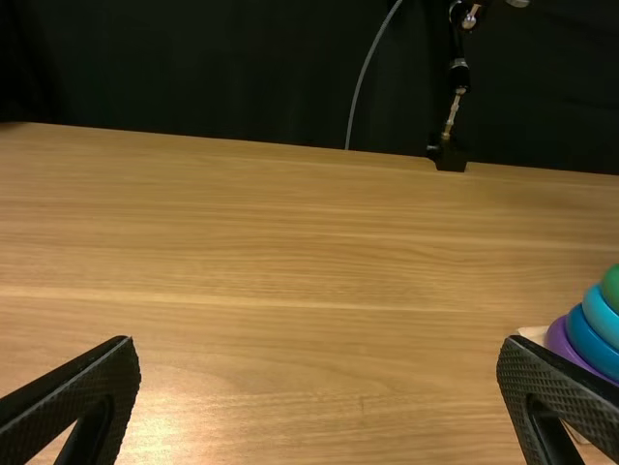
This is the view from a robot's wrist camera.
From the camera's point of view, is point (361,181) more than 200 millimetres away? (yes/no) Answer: yes
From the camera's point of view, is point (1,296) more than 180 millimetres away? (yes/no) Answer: yes
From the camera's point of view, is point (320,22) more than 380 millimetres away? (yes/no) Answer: yes
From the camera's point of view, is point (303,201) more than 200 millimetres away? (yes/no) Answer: yes
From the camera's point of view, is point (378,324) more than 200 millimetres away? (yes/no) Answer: yes
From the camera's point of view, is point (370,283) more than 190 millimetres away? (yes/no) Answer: yes
